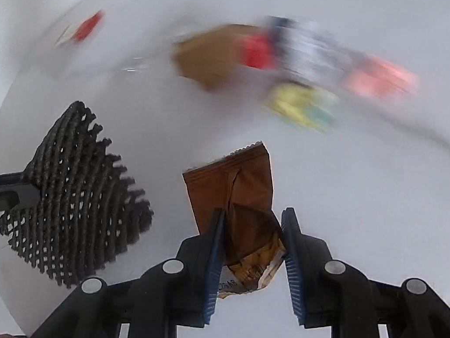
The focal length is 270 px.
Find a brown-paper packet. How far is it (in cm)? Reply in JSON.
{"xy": [235, 184], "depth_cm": 11.7}
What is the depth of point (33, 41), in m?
0.69
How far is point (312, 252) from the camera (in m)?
0.09
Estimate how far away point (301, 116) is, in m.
0.22
